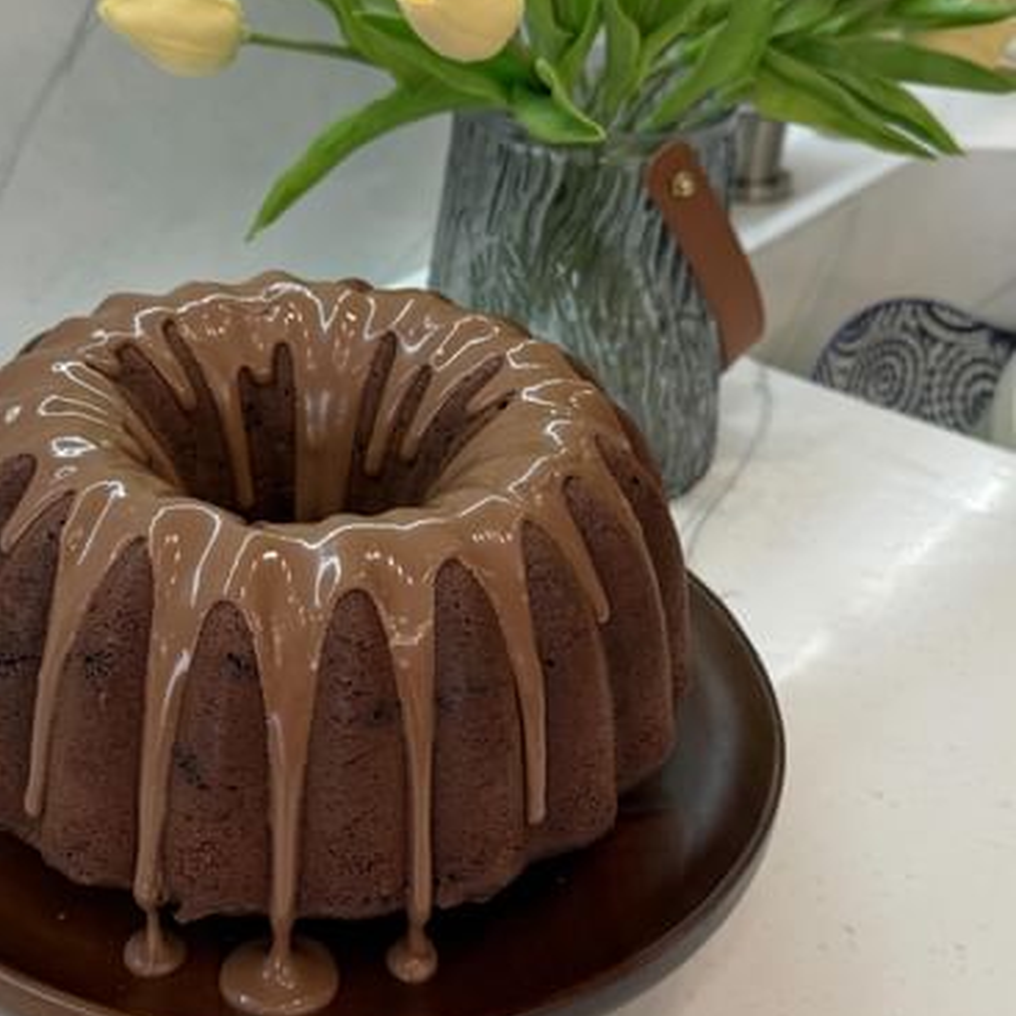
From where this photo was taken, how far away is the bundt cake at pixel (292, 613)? 0.648 meters
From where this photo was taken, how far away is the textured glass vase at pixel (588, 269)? 0.941 meters
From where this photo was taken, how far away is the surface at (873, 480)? 1.024 meters
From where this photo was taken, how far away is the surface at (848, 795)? 0.830 meters
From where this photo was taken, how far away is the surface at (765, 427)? 1.068 meters
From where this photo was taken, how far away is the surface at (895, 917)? 0.776 meters
